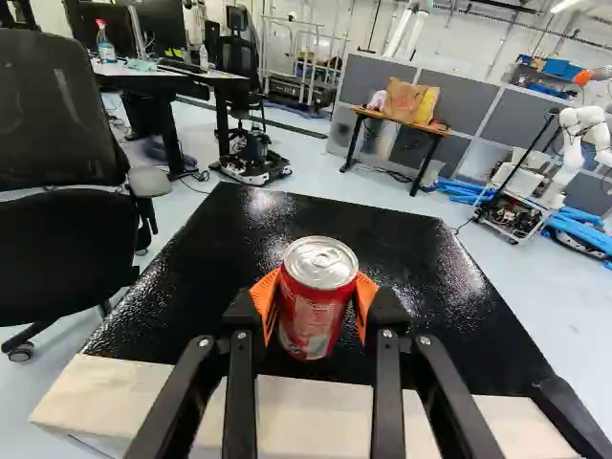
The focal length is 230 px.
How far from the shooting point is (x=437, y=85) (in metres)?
2.394

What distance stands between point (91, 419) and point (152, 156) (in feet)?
9.080

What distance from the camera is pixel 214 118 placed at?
3.753 meters

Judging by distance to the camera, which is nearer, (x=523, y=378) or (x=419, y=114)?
(x=523, y=378)

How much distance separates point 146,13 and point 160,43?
18.1cm

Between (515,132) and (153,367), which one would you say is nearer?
(153,367)

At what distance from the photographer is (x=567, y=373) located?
3.898ft

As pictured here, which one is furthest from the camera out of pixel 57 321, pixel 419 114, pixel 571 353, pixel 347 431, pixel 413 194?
pixel 413 194

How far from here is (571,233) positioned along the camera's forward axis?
7.591 ft

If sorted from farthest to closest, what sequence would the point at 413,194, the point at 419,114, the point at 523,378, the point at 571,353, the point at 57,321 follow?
the point at 413,194 → the point at 419,114 → the point at 571,353 → the point at 57,321 → the point at 523,378

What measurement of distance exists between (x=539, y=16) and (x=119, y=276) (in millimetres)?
8715

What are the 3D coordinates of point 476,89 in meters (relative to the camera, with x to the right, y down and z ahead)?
(1.647, -1.519, 2.287)

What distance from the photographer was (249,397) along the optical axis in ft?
0.311

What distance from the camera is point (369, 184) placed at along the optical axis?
9.010 feet

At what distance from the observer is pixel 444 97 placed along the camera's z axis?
7.955 feet

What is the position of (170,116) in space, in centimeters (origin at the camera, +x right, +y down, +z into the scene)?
(-107.6, -91.7, 169.6)

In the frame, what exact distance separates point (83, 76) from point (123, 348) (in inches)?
32.91

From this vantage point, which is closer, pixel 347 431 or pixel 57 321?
pixel 347 431

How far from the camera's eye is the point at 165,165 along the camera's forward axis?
218.8 cm

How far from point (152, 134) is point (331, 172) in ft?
6.909

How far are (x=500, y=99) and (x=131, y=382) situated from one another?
3287 mm

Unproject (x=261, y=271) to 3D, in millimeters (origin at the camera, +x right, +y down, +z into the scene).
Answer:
(-65, 40, 282)

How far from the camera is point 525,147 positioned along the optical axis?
241.5 cm
